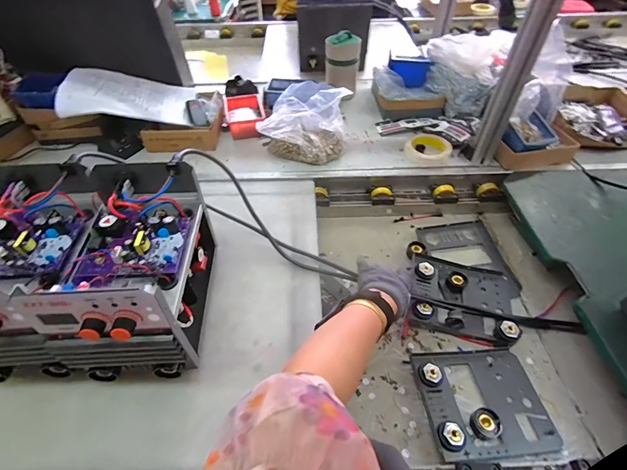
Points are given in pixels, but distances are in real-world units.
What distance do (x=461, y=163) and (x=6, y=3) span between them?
1096 millimetres

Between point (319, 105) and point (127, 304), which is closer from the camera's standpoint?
point (127, 304)

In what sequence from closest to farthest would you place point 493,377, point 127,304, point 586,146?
point 127,304
point 493,377
point 586,146

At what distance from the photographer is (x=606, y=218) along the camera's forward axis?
0.689 meters

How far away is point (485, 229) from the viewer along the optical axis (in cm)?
75.1

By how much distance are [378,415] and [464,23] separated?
5.766 ft

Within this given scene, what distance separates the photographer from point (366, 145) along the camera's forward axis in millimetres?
863

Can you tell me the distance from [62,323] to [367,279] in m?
0.388

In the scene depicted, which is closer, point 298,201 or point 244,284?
point 244,284

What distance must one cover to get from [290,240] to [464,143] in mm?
501

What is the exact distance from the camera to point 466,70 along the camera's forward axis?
0.869m

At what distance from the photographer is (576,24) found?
1.660m

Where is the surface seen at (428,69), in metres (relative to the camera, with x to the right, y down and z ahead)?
(0.312, -0.450, 0.920)

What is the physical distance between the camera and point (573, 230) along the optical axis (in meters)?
0.653

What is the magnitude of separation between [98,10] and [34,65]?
25.6cm

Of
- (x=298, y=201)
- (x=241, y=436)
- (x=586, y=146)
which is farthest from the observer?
(x=586, y=146)

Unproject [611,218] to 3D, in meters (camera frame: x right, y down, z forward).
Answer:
(0.603, -0.033, 0.692)

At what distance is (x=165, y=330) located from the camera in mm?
383

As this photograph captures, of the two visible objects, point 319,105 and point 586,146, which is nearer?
point 319,105

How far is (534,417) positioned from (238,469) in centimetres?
49.8

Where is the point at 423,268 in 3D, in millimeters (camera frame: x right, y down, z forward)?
(216, 66, 662)

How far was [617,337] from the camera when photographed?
1.714ft

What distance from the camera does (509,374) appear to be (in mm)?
553
